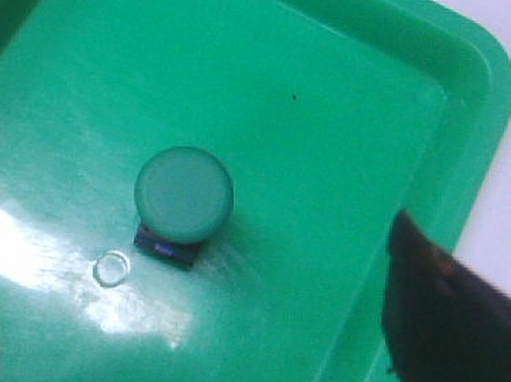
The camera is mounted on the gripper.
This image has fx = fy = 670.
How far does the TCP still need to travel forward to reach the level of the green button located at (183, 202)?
12.6 centimeters

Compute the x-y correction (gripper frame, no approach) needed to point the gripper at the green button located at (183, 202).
right: 0.1 centimeters; down: 5.1 centimeters

